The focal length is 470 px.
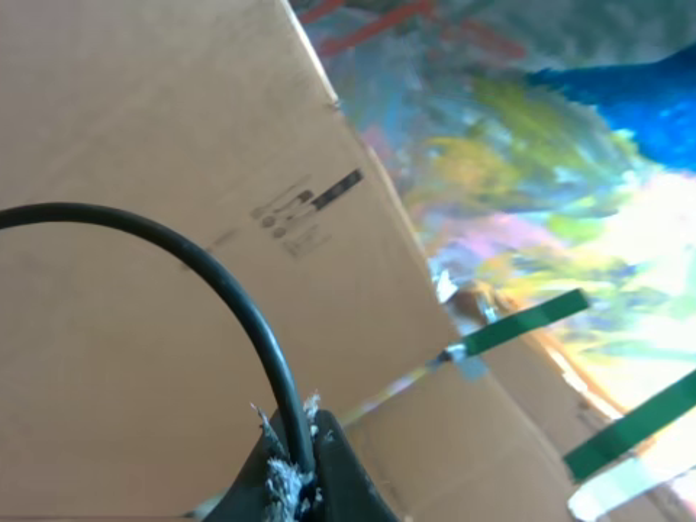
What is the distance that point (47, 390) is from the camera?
1.783 ft

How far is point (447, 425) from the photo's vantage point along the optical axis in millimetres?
1034

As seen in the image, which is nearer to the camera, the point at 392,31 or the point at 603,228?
the point at 603,228

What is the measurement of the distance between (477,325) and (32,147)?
968 millimetres

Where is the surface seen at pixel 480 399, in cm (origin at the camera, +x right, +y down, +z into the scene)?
(28.4, 30.0, 104.1)

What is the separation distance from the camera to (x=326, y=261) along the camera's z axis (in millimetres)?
643

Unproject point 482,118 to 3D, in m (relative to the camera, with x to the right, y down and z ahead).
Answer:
(0.371, -0.399, 1.348)

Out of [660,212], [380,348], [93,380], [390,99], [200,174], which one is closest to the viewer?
[200,174]

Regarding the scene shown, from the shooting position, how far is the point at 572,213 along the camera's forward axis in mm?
1153

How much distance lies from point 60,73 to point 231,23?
13.6cm

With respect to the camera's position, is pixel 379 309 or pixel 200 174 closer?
pixel 200 174

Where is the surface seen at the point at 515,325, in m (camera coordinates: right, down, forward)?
(0.373, 0.145, 1.089)

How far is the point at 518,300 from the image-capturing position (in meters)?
1.11

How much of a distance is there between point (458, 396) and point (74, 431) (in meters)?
0.76

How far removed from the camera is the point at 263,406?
85.8 centimetres

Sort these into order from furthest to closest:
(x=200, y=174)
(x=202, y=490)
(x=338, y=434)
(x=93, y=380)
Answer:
(x=202, y=490), (x=93, y=380), (x=200, y=174), (x=338, y=434)

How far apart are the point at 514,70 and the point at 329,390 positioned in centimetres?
104.6

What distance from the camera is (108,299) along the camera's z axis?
0.49 m

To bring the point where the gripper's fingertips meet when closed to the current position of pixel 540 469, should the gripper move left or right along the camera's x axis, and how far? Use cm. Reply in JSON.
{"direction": "right", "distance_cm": 38.2}

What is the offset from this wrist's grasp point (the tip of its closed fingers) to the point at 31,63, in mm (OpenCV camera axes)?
(-218, -176, 223)

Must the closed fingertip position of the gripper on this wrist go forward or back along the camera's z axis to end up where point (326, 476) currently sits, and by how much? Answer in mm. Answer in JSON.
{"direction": "back", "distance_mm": 30}

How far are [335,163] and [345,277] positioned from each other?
0.21 metres

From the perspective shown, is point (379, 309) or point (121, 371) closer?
point (121, 371)

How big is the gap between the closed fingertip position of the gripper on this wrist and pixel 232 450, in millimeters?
927

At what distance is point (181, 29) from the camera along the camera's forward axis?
0.35m

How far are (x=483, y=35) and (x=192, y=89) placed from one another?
1325 mm

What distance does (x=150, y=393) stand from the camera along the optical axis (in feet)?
2.14
